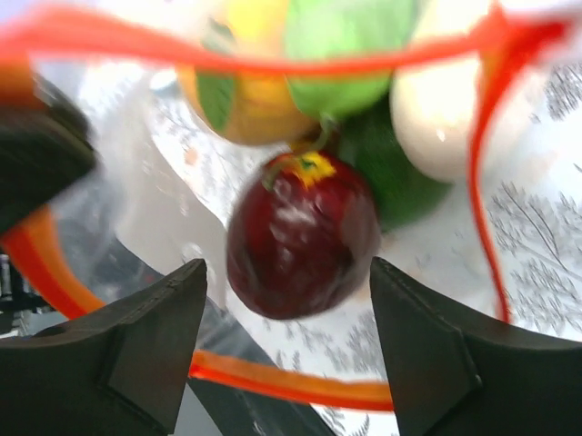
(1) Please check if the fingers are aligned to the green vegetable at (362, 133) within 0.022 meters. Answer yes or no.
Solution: no
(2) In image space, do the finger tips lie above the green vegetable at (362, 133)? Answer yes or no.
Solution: no
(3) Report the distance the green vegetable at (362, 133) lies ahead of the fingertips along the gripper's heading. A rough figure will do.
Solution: about 0.06 meters
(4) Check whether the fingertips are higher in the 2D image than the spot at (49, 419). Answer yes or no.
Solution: yes
